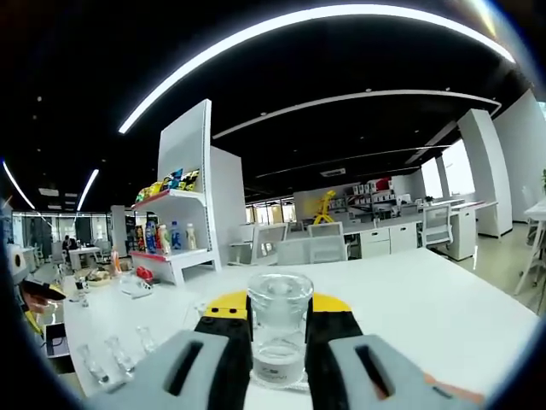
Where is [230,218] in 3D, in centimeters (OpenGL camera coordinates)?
(-94.1, -22.9, -329.9)

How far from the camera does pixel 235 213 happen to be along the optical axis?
11.312 ft

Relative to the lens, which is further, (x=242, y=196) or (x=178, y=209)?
(x=242, y=196)

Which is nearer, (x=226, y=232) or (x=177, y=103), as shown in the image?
(x=177, y=103)

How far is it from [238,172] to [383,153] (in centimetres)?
397.9

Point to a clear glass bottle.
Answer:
[279, 332]

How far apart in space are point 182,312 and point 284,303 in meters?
0.649

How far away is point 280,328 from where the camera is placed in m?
0.096

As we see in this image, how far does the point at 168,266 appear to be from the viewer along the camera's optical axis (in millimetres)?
821

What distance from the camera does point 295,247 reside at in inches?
46.25

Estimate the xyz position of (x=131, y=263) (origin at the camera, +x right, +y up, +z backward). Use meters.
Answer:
(-1.352, -0.522, -1.154)

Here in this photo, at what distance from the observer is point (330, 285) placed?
2.234ft

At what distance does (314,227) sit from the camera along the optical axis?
2.257 m

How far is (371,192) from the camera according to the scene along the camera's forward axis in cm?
487.2

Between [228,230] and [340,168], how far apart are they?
12.144 ft

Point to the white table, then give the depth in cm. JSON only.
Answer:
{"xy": [409, 312], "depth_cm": 32.9}

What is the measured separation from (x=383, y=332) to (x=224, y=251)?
294.2 cm

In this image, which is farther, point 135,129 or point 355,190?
point 355,190

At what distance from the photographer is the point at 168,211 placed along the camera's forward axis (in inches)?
48.83
